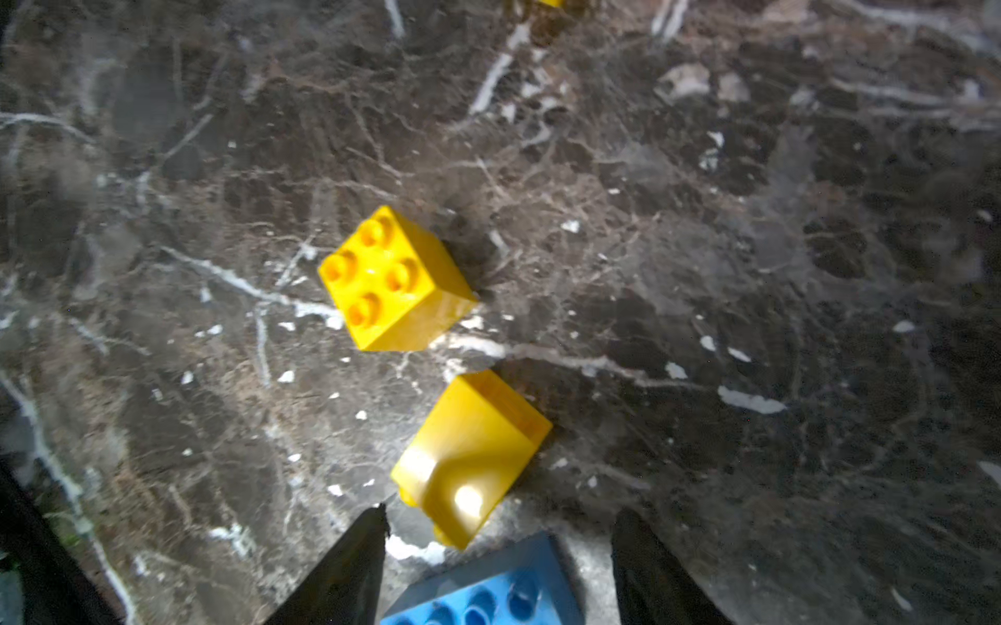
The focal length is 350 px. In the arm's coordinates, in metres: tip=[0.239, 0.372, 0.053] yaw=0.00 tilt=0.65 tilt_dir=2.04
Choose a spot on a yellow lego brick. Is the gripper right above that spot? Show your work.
Yellow lego brick: at (401, 294)
Where the gripper would land: (530, 478)
Gap right in the picture ≈ -0.029 m
Gap up in the picture ≈ 0.059 m
Picture right, in the arm's axes = (cos(yaw), sin(yaw)) = (cos(0.00), sin(0.00)) = (1.000, 0.000)
Picture up, in the arm's axes = (-sin(yaw), cos(yaw)) = (0.000, 1.000)
Move = gap right × picture right + gap up × picture up = -0.029 × (1.000, 0.000) + 0.059 × (0.000, 1.000) = (-0.029, 0.059) m
New position = tip + move = (0.239, 0.372) + (-0.029, 0.059) = (0.210, 0.431) m
Length of the move = √((-0.029)² + 0.059²) = 0.066 m
Lined up (within 0.02 m)? 0.066 ≥ 0.02, so no
